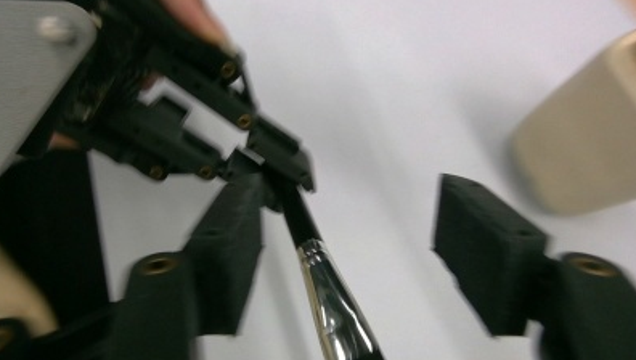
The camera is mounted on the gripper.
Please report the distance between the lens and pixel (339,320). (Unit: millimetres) roughly 83 millimetres
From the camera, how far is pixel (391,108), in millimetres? roughly 283 millimetres
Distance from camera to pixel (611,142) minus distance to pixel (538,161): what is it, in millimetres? roughly -58 millimetres
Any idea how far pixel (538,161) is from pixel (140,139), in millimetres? roughly 255 millimetres
